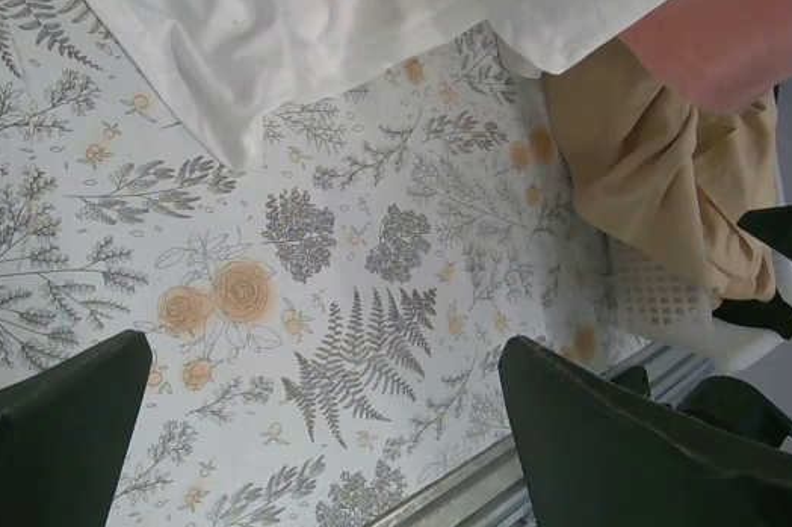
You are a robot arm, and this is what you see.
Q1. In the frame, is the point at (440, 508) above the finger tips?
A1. no

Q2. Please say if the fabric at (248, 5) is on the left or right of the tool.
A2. left

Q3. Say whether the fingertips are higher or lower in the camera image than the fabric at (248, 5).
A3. lower

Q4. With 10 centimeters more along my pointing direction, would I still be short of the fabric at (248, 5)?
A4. yes

